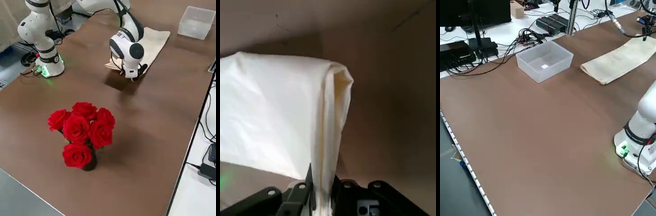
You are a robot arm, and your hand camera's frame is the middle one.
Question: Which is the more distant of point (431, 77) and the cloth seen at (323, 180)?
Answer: point (431, 77)

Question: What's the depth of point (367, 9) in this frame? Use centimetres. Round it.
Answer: 14 cm

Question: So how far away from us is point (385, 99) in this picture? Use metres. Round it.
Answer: 0.18 m

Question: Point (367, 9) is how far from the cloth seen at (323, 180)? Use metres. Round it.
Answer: 0.14 m

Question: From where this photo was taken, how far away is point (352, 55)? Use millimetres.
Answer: 170 mm

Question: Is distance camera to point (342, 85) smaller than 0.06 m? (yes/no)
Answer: no

